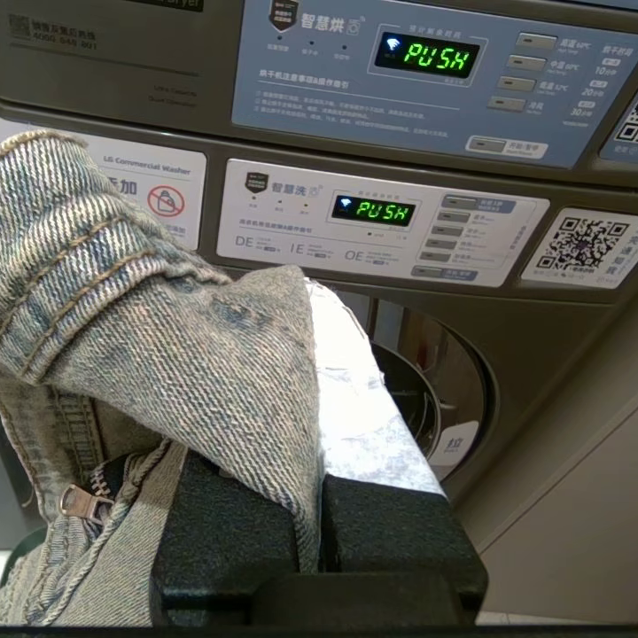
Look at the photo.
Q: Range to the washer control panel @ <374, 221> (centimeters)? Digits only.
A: 51.6
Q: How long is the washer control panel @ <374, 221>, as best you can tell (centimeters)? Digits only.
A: 28.2
